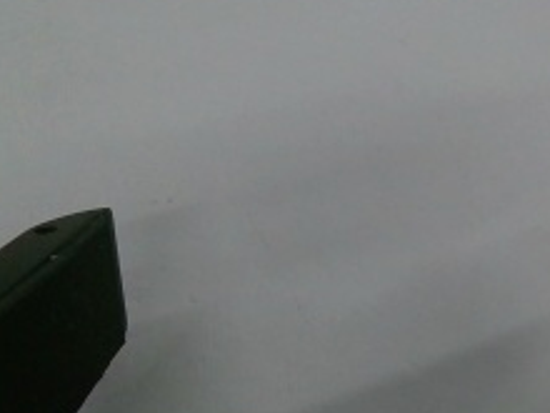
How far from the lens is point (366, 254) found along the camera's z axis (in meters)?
0.119

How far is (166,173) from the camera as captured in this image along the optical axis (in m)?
0.128

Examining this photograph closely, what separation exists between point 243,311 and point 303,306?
1.2 centimetres

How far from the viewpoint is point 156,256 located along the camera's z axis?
0.391 feet

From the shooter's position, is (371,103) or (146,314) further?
(371,103)

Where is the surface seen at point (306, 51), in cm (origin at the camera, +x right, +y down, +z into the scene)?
(0.9, -4.1, 14.4)

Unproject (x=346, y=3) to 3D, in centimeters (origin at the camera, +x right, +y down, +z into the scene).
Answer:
(2.0, -5.7, 15.1)

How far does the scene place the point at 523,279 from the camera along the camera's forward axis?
0.116m

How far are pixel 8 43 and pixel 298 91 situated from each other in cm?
7.2

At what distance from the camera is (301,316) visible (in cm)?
11.3

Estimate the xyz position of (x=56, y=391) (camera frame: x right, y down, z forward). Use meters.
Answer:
(-0.029, 0.025, 0.075)

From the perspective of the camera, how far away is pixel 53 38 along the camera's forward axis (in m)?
0.144

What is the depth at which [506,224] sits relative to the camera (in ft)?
0.399

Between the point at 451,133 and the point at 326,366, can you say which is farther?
the point at 451,133

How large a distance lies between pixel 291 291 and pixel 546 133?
78 millimetres

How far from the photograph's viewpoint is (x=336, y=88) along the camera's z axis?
0.454ft

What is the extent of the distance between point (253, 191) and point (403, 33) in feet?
0.207

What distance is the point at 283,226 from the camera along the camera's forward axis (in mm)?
122

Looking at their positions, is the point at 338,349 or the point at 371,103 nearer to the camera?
the point at 338,349

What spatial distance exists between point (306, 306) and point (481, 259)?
4.1 centimetres
